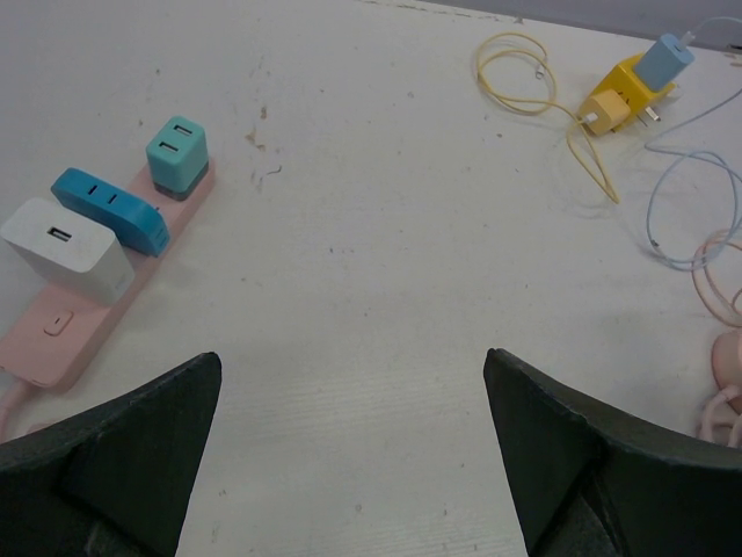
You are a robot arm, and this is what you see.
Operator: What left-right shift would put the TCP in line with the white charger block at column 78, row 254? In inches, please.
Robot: 6.3 in left
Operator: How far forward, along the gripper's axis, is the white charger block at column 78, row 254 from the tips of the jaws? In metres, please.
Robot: approx. 0.100 m
